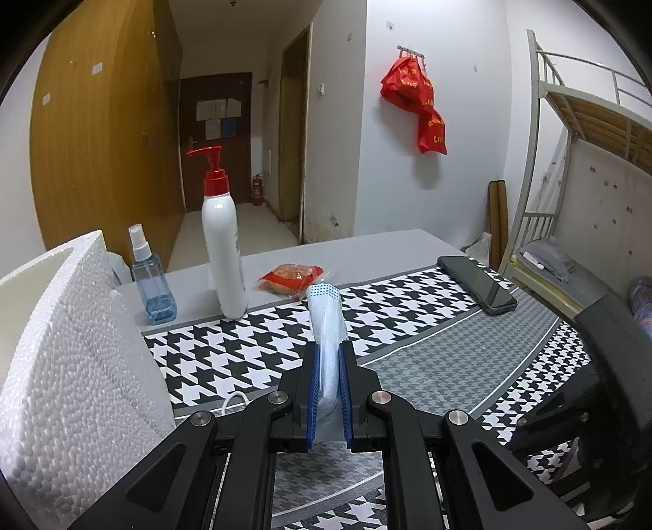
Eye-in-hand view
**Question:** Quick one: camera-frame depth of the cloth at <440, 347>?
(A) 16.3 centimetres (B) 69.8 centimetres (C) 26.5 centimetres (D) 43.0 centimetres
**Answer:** C

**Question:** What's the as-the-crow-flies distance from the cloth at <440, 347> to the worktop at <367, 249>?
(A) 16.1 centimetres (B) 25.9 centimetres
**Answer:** B

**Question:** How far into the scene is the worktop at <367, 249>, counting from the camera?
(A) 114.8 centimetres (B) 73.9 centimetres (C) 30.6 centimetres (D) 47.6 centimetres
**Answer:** D

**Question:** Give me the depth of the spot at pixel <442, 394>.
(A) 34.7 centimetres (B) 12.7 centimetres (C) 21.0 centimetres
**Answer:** C

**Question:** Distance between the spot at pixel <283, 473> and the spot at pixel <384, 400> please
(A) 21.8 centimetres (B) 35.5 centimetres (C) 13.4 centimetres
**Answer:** C

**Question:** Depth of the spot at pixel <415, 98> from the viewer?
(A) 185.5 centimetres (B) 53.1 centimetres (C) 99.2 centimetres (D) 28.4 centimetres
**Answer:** C

